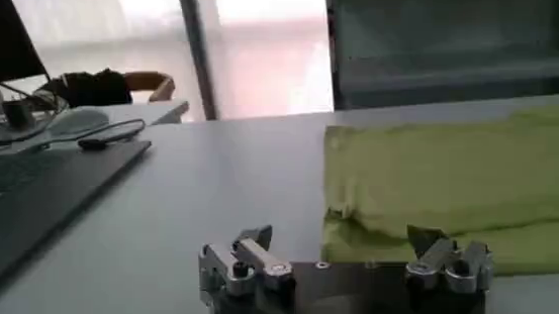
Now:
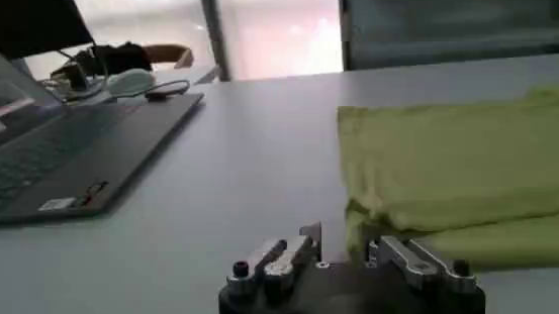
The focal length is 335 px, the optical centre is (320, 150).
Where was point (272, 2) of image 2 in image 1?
[260, 30]
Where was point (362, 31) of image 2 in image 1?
[353, 61]
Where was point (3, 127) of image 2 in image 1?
out of view
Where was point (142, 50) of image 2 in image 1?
[121, 78]
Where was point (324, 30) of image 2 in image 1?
[314, 59]
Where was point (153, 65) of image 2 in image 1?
[132, 92]
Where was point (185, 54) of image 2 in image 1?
[164, 83]
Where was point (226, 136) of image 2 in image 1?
[157, 209]
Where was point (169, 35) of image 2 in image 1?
[152, 62]
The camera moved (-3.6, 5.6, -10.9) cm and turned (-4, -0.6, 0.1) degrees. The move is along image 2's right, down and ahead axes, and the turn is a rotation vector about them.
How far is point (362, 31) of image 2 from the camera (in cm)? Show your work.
Same point in image 1: (353, 61)
Lens distortion: small
With the camera's turn undone = (353, 61) rotated by (4, 0.6, -0.1) degrees = (357, 35)
Parallax in x = 357 - 362 = -5 px, too small to triangulate
Depth ≈ 150.3 cm
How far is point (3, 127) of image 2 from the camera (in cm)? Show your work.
Same point in image 1: out of view, so can't triangulate
Depth ≈ 48.3 cm
